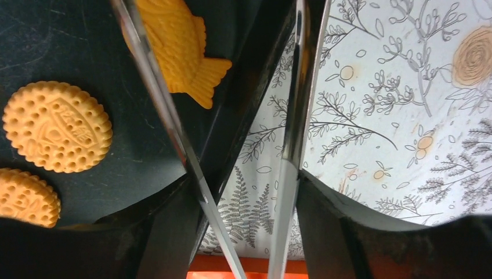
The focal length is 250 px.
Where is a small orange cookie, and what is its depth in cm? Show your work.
Position in the image: (57, 124)
Edges: (35, 164), (80, 88)
Size in pixels = √((80 - 35)² + (164 - 88)²) = 88 px
Real size ≈ 4.8 cm
Distance = focal length × real size / size in pixels = 250 × 4.8 / 88 = 13.6 cm
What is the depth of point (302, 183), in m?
0.125
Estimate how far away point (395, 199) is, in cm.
21.2
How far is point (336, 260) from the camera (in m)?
0.077
